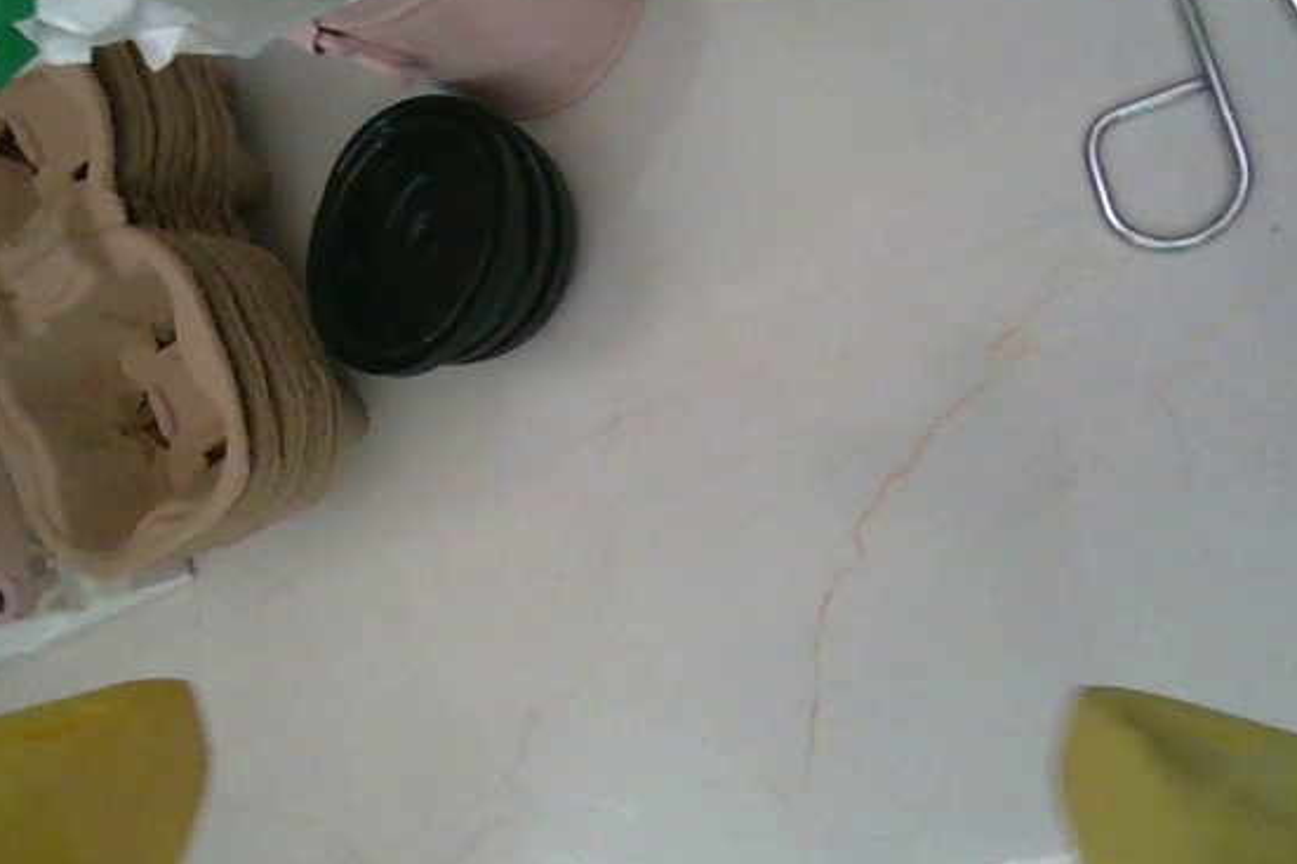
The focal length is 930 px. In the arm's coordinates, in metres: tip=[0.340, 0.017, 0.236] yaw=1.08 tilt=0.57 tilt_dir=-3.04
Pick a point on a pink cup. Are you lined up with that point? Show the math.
Pink cup: at (514, 8)
Where the gripper would land: (860, 501)
Offset right in the picture ≈ -0.092 m
Offset up in the picture ≈ 0.146 m
Picture right, in the arm's axes = (cos(yaw), sin(yaw)) = (cos(1.08), sin(1.08)) = (0.471, 0.882)
Picture up, in the arm's axes = (-sin(yaw), cos(yaw)) = (-0.882, 0.471)
Move = offset right × picture right + offset up × picture up = -0.092 × (0.471, 0.882) + 0.146 × (-0.882, 0.471) = (-0.172, -0.012) m
New position = tip + move = (0.340, 0.017) + (-0.172, -0.012) = (0.168, 0.005) m
Distance to move = √((-0.172)² + (-0.012)²) = 0.172 m
Lined up (within 0.02 m)? 0.172 ≥ 0.02, so no
